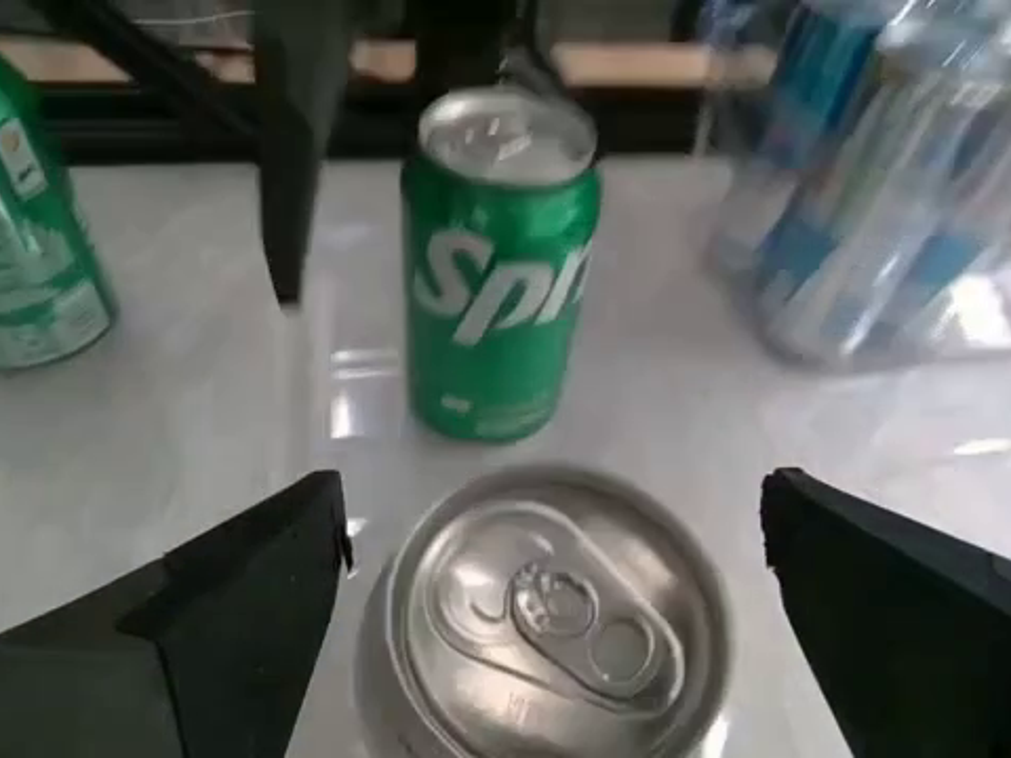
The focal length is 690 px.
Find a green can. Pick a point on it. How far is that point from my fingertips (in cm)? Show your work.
Where the fingertips would meet: pixel (560, 497), depth ≈ 10.9 cm
Green can: pixel (498, 169), depth ≈ 19.5 cm
Ahead = object depth - fingertip depth = 19.5 - 10.9 = 8.6 cm
Right of the fingertips ≈ -0.9 cm
Down from the fingertips ≈ -7.9 cm
Distance = sqrt(ahead^2 + right^2 + down^2) = sqrt(8.6^2 + (-0.9)^2 + (-7.9)^2) = 11.7 cm
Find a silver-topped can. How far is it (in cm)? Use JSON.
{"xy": [546, 651], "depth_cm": 10.6}
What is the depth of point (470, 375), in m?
0.24
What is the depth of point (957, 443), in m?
0.30
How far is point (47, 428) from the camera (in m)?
0.27
